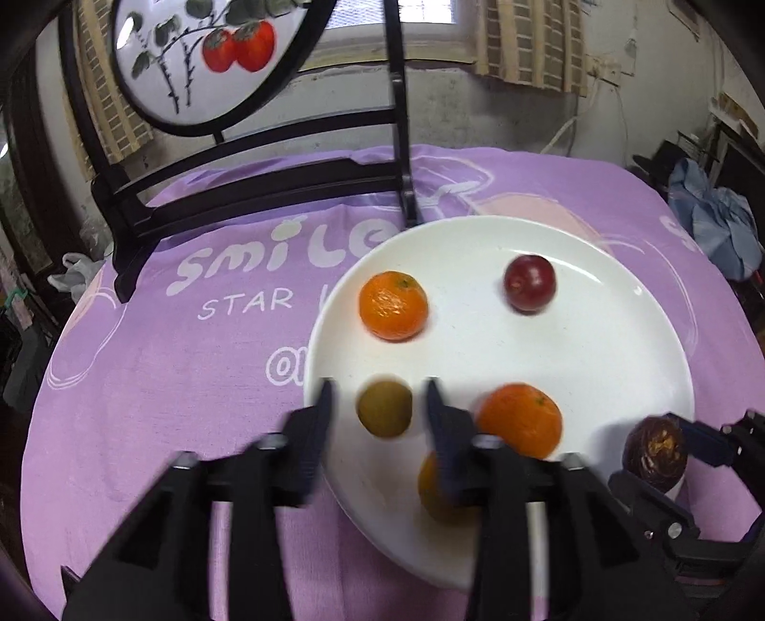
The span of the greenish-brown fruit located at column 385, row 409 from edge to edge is 2.4 cm.
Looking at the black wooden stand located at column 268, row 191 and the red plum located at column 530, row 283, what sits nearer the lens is the red plum.
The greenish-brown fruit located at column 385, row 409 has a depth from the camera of 11.5 cm.
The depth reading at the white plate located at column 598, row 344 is 16.8 cm.
